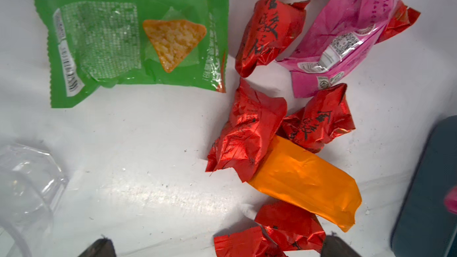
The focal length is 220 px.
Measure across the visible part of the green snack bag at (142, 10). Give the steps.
True size ≈ 12.9 cm
Edges: (39, 14), (227, 8)
Apparent size = sqrt((227 - 39)^2 + (14 - 8)^2) = 188 px
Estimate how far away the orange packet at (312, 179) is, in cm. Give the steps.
True size ≈ 4.8 cm
Edges: (299, 206), (323, 159)
Apparent size = sqrt((323 - 299)^2 + (206 - 159)^2) = 53 px
Distance from the camera = focal length * true size / apparent size = 220 * 4.8 / 53 = 19.9 cm
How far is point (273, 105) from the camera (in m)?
0.206
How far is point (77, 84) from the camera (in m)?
0.146
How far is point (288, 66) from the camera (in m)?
0.213
